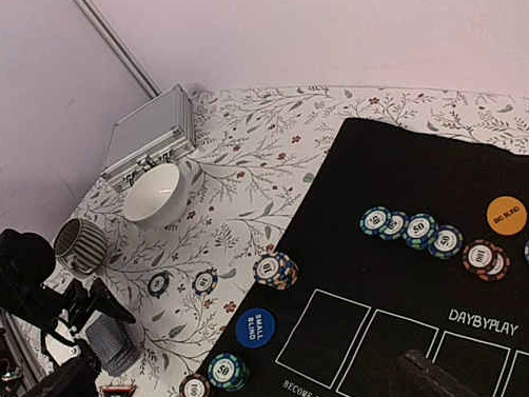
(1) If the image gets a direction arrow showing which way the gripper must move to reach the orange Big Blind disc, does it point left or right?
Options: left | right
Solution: right
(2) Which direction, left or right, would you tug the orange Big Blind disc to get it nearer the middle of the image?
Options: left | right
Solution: left
